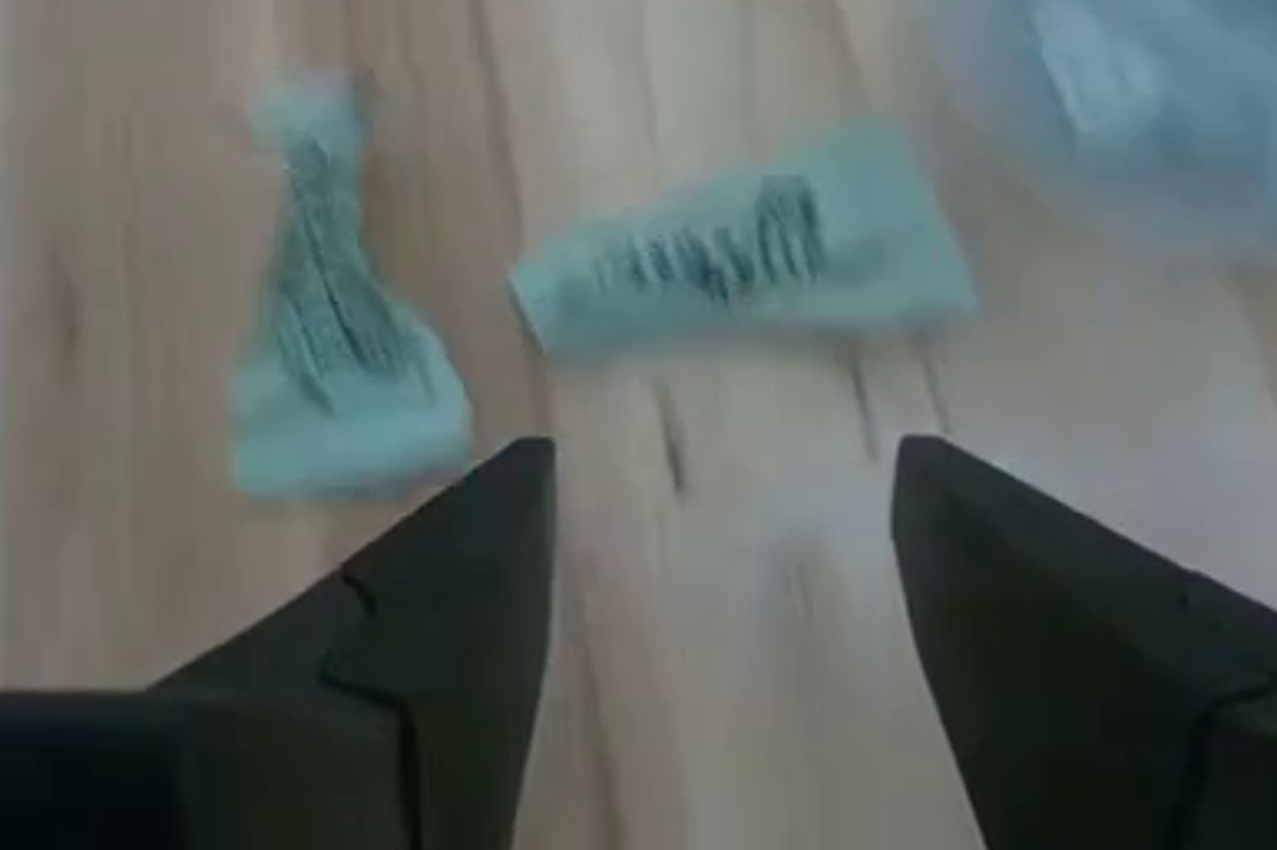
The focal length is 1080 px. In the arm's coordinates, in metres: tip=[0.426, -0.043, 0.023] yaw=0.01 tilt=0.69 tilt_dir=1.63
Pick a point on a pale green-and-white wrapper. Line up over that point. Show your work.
Pale green-and-white wrapper: pixel (808, 243)
Spot straight below the gripper: (715, 514)
Gap right in the picture ≈ 0.013 m
Gap up in the picture ≈ 0.036 m
Picture right, in the arm's axes = (cos(yaw), sin(yaw)) = (cos(0.01), sin(0.01)) = (1.000, 0.010)
Picture up, in the arm's axes = (-sin(yaw), cos(yaw)) = (-0.010, 1.000)
Move = gap right × picture right + gap up × picture up = 0.013 × (1.000, 0.010) + 0.036 × (-0.010, 1.000) = (0.013, 0.036) m
Target = tip + move = (0.426, -0.043) + (0.013, 0.036) = (0.439, -0.007) m
Length of the move = √(0.013² + 0.036²) = 0.038 m
Lined up before the move (within 0.02 m)? 0.038 ≥ 0.02, so no
